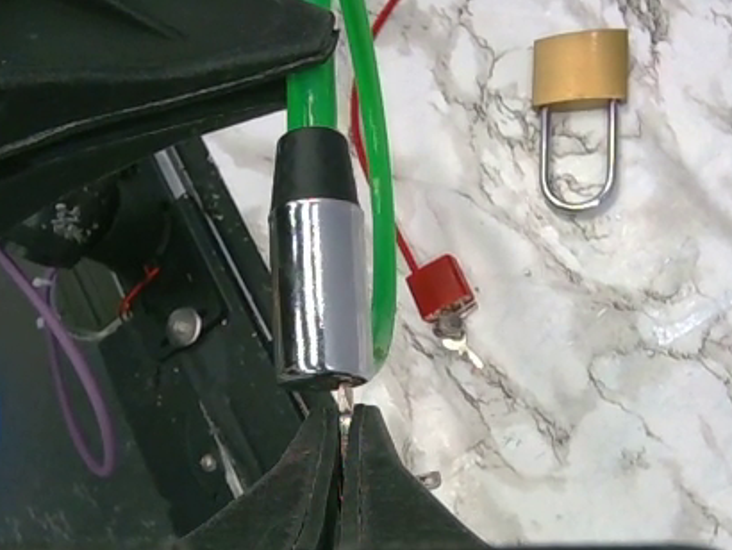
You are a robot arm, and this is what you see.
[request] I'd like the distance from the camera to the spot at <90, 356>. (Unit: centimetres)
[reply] Around 55.2 cm.
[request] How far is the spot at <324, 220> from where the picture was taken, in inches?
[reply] Around 5.9 in.
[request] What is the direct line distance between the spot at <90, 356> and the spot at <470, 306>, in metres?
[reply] Around 0.308 m.
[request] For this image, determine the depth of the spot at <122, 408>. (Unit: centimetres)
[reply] Around 52.8 cm.
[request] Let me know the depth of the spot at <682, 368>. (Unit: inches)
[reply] Around 15.1 in.
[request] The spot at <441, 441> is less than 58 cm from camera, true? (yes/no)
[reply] Yes.
